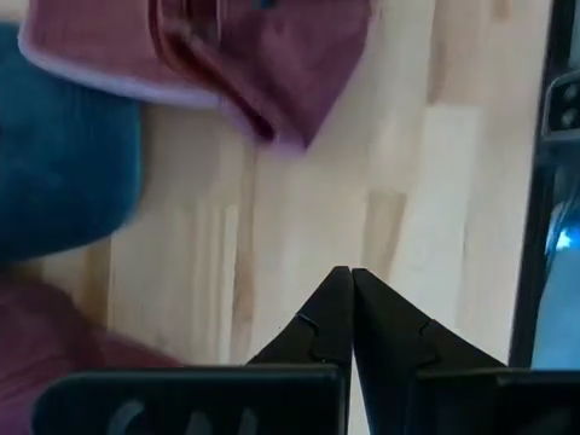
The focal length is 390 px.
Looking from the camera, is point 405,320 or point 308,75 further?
point 308,75

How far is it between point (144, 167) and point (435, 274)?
0.236 metres

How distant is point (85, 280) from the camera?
0.292 m

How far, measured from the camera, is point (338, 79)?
27.5cm

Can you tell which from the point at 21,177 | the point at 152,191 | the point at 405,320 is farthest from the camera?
the point at 152,191

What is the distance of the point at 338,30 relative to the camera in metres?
0.268

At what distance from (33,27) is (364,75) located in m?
0.208

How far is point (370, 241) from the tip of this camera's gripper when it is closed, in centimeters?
19.8

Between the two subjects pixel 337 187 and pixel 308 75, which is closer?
pixel 308 75

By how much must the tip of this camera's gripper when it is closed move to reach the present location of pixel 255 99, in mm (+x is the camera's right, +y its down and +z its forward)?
(-40, -94, 139)

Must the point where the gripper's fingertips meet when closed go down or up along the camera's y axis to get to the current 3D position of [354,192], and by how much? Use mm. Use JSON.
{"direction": "up", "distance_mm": 39}

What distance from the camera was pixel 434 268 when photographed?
1.001 feet

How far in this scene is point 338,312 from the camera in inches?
3.03

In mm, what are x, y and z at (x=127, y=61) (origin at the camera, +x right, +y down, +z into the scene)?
(-93, -90, 233)

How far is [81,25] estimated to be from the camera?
23.2 centimetres

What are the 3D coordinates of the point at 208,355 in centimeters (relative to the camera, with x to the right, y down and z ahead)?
(-6.1, 10.5, 30.0)

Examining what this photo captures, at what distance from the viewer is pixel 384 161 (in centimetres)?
29.8

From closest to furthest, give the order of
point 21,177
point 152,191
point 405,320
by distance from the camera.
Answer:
point 405,320 < point 21,177 < point 152,191

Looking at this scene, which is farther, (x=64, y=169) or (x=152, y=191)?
(x=152, y=191)

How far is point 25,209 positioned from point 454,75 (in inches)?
12.26

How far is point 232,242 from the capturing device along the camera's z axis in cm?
29.6

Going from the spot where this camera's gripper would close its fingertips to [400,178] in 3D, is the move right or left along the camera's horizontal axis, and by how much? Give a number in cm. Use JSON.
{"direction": "right", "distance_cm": 6.7}

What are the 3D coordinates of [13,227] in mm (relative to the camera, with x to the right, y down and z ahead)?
(-169, 6, 253)

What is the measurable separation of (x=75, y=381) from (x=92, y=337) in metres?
0.279

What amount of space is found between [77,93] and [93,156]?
0.039 meters

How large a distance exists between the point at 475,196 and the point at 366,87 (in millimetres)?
122

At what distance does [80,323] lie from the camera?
0.917 ft
